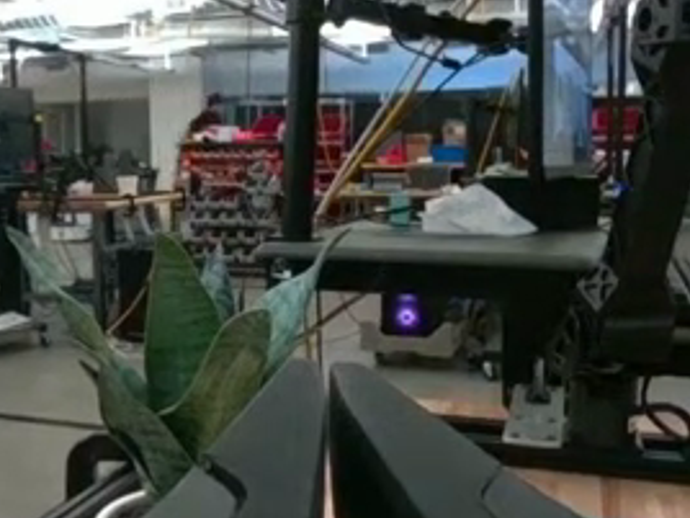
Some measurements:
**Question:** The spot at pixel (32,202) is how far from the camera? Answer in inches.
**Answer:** 150.4 in.

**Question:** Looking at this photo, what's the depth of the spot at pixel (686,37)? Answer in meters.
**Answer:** 0.588 m.

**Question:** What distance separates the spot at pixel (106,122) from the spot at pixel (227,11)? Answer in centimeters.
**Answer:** 102.6 cm.

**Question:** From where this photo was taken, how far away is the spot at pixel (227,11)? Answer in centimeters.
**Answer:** 494.2 cm.

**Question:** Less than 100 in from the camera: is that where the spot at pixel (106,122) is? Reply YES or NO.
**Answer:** NO.

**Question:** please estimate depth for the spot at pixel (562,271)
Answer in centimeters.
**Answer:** 85.5 cm.

